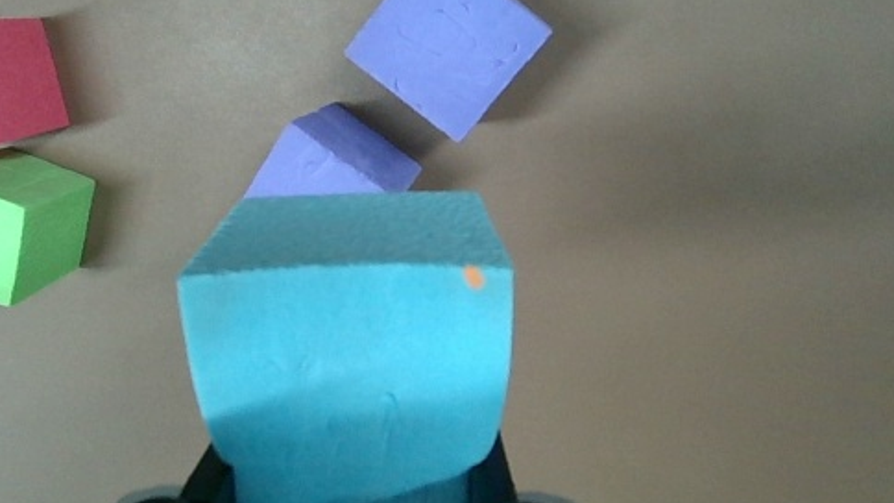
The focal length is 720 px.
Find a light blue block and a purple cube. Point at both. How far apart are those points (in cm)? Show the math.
Light blue block: pixel (348, 320), depth ≈ 12.4 cm
Purple cube: pixel (449, 37), depth ≈ 29.0 cm
Offset across the image ≈ 9.3 cm
Depth offset = 29.0 - 12.4 = 16.6 cm
Total distance = sqrt(offset across the image^2 + depth offset^2) = sqrt(9.3^2 + 16.6^2) = 19.0 cm
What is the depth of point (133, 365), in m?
0.439
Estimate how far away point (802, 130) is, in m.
0.327
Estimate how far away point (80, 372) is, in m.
0.449
